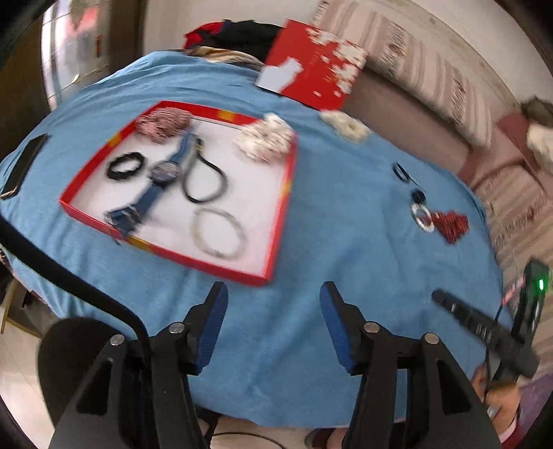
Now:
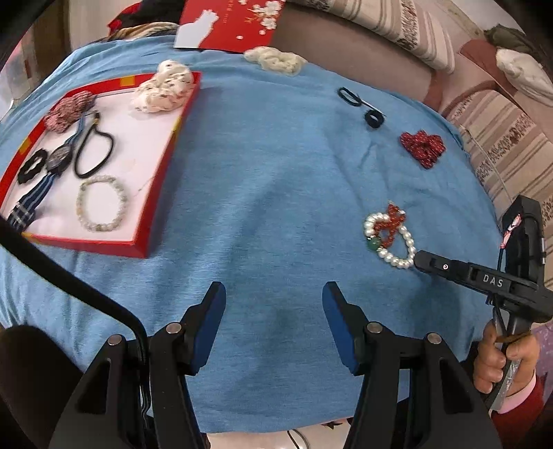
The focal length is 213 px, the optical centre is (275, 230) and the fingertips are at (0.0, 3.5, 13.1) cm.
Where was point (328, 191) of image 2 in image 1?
[381, 260]
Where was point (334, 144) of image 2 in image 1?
[388, 220]
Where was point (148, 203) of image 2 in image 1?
[272, 249]
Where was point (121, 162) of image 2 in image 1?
[234, 201]
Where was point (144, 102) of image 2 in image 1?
[253, 150]
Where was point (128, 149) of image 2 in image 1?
[238, 190]
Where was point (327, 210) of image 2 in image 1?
[380, 274]
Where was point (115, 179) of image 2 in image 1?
[232, 216]
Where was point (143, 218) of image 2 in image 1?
[269, 260]
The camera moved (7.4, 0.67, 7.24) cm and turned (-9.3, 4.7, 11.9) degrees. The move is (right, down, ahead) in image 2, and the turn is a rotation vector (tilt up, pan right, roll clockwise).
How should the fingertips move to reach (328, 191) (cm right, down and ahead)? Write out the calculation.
In image 1: (381, 260)
Lens distortion: too large to triangulate
Depth ≈ 21.2 cm
Right of the camera ≈ 5.5 cm
Down from the camera ≈ -4.0 cm
Offset = (right, down, depth) − fingertips = (5.5, -4.0, 21.2) − (0.0, 3.5, 13.1) = (5.5, -7.5, 8.1) cm
Would closing now pinch that exact spot? no
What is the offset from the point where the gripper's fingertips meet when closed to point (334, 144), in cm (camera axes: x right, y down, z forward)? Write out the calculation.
In image 1: (388, 220)
Lens distortion: too large to triangulate
Depth ≈ 25.6 cm
Right of the camera ≈ 7.8 cm
Down from the camera ≈ -11.4 cm
Offset = (right, down, depth) − fingertips = (7.8, -11.4, 25.6) − (0.0, 3.5, 13.1) = (7.8, -14.9, 12.5) cm
Would closing now pinch that exact spot? no
